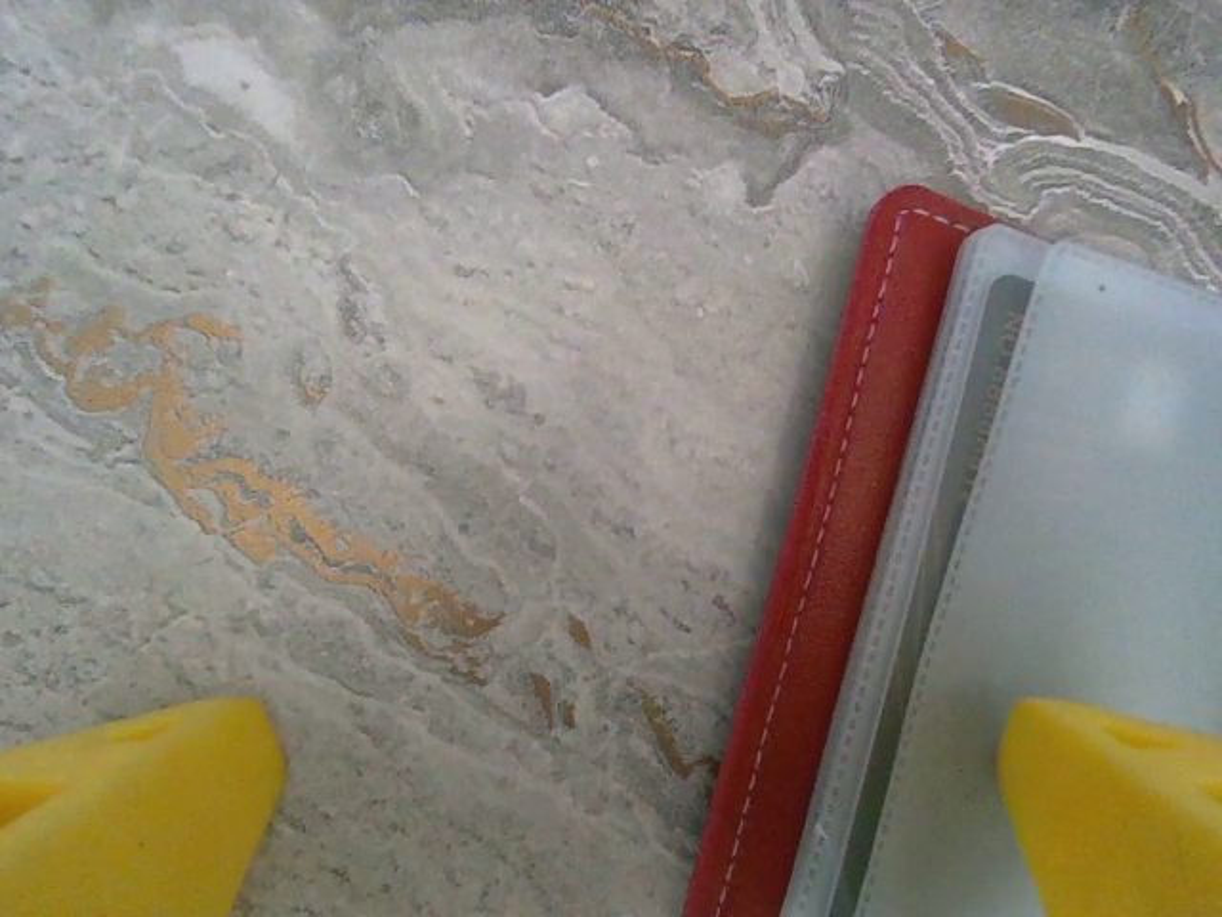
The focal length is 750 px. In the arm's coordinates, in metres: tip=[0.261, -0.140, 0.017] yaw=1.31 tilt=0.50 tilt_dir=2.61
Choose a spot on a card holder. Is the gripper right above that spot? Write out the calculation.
Card holder: at (820, 572)
Spot straight below the gripper: (624, 726)
Offset right in the picture ≈ 0.025 m
Offset up in the picture ≈ 0.020 m
Picture right, in the arm's axes = (cos(yaw), sin(yaw)) = (cos(1.31), sin(1.31)) = (0.258, 0.966)
Picture up, in the arm's axes = (-sin(yaw), cos(yaw)) = (-0.966, 0.258)
Move = offset right * picture right + offset up * picture up = 0.025 * (0.258, 0.966) + 0.020 * (-0.966, 0.258) = (-0.013, 0.029) m
New position = tip + move = (0.261, -0.140) + (-0.013, 0.029) = (0.248, -0.111) m
Length of the move = sqrt((-0.013)^2 + 0.029^2) = 0.032 m
Lined up (within 0.02 m)? 0.032 >= 0.02, so no
